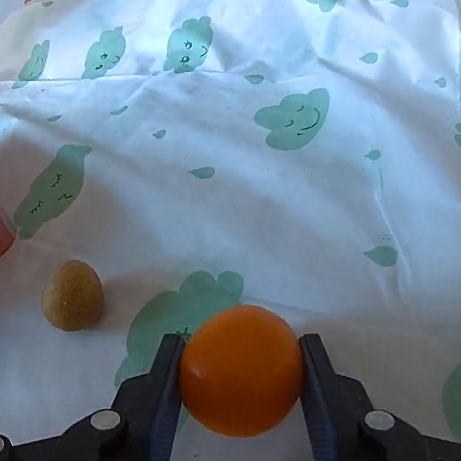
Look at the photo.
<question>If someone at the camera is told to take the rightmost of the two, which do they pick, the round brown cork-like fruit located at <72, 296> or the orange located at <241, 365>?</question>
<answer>the orange</answer>
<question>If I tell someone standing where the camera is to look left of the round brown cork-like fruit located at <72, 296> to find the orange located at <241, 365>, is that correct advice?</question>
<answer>no</answer>
